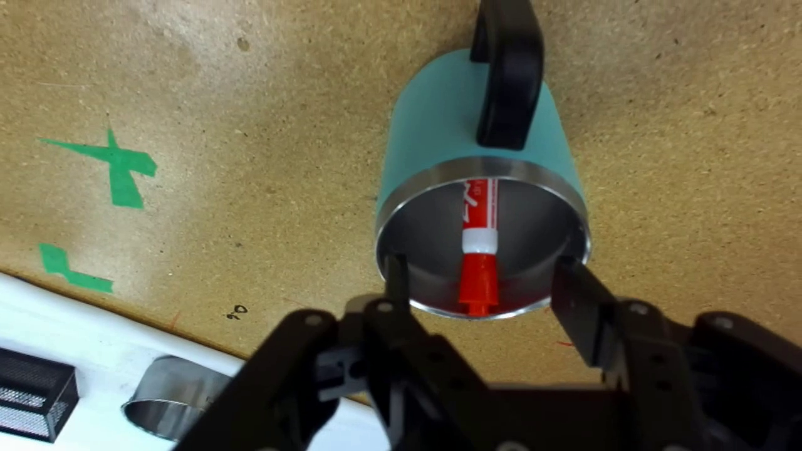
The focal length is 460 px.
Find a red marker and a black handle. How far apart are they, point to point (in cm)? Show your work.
Red marker: at (480, 199), depth ~ 21.2 cm
Black handle: at (508, 38), depth ~ 14.9 cm
Difference in the image plane ~ 4.8 cm
Depth difference = 21.2 - 14.9 = 6.3 cm
Distance = sqrt(difference in the image plane**2 + depth difference**2) = sqrt(4.8**2 + 6.3**2) = 7.9 cm
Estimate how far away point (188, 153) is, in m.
0.307
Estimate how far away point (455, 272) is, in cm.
22.3
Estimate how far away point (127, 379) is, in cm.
55.5
